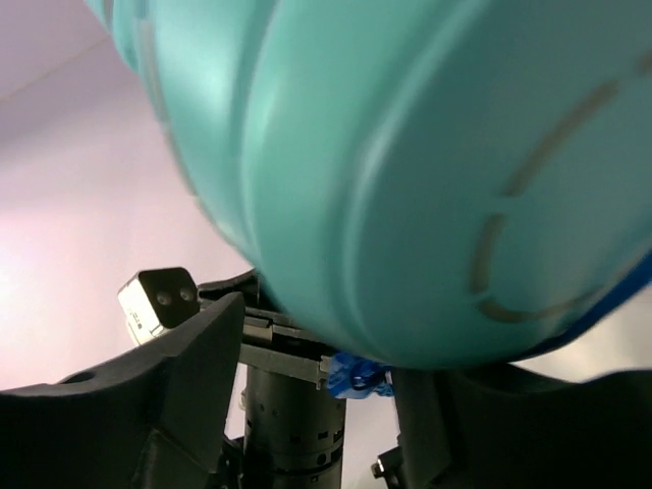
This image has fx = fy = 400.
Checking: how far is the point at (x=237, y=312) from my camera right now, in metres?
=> 0.134
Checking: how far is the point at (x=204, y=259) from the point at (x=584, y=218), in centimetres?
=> 72.8
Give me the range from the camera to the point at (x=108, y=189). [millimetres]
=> 752
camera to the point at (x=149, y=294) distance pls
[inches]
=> 9.4
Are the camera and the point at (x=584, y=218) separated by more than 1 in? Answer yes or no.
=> yes
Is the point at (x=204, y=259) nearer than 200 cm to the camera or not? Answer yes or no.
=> yes
